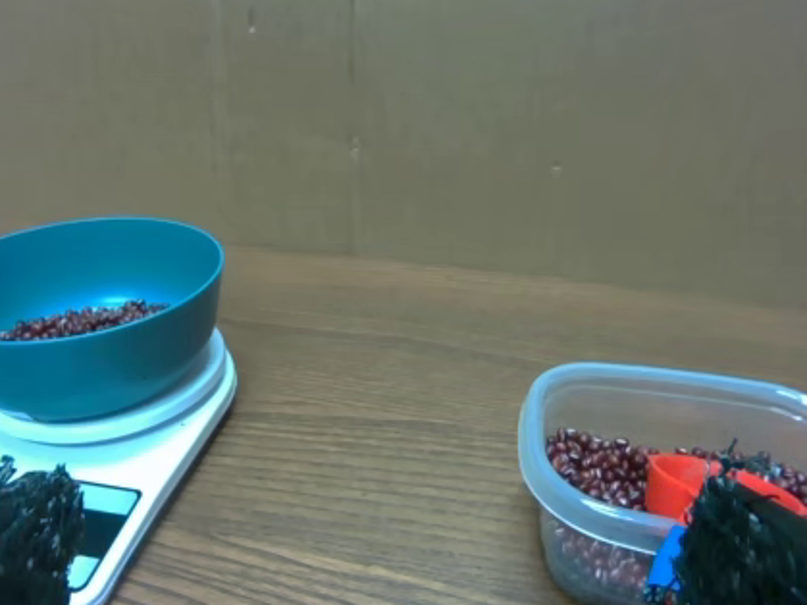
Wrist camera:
(1) side-to-side offset of the bowl @ (79, 263) from fingertips
Solution: 22 cm to the left
(2) how far ahead along the gripper direction is the bowl @ (79, 263)
Solution: 33 cm
